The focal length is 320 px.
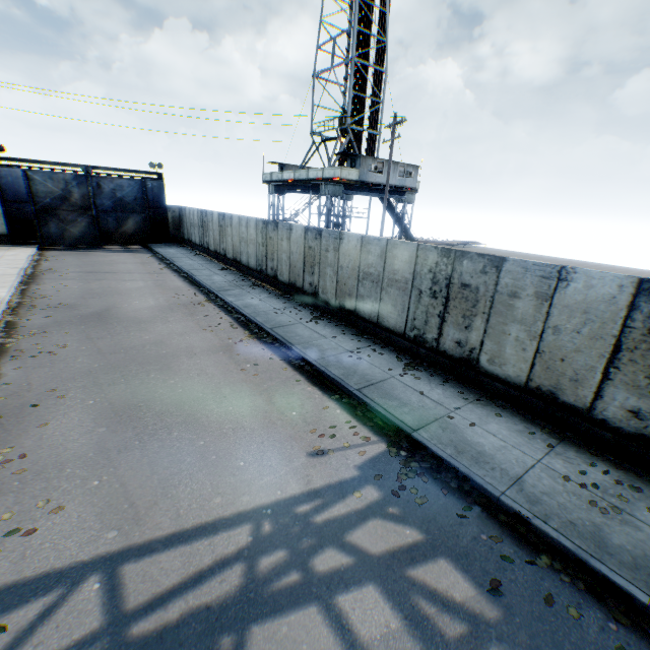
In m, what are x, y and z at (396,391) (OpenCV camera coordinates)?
(1.81, 1.68, 8.22)

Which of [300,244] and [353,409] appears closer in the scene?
[353,409]

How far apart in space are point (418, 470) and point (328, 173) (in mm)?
24244

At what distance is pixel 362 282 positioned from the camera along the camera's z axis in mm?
11602

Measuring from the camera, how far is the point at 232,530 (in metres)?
4.70

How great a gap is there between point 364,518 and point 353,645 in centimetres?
158

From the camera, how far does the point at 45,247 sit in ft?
84.5

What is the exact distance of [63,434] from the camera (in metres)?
6.33

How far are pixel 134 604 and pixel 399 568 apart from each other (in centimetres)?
327

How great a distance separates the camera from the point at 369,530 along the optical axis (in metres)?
4.84

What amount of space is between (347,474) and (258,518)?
170 centimetres

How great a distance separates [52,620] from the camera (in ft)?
11.8

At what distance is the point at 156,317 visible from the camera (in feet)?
41.5

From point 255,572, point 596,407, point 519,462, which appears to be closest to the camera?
point 255,572

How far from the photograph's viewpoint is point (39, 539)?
4410 millimetres

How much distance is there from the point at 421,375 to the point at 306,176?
23.8 metres

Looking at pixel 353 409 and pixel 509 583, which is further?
pixel 353 409

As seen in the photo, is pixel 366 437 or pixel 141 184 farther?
pixel 141 184

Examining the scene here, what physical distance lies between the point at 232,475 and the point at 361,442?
257cm

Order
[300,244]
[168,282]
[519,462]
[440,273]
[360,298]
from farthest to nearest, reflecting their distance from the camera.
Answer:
1. [168,282]
2. [300,244]
3. [360,298]
4. [440,273]
5. [519,462]

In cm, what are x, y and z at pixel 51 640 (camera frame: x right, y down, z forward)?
(-290, 334, 344)

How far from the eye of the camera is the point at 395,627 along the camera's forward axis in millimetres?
3740

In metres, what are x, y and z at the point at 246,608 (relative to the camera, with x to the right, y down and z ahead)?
(-0.92, 3.33, 3.82)
